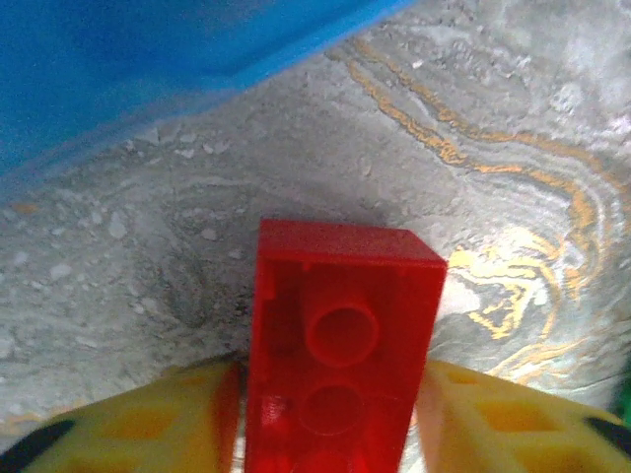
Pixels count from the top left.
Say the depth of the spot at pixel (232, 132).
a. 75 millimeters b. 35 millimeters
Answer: a
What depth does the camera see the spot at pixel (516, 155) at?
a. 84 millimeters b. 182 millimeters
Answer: a
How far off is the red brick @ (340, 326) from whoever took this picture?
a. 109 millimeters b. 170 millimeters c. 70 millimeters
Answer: c
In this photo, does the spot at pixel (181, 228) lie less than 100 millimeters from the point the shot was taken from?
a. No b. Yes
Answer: b
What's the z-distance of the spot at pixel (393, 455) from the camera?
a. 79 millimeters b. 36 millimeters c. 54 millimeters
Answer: a
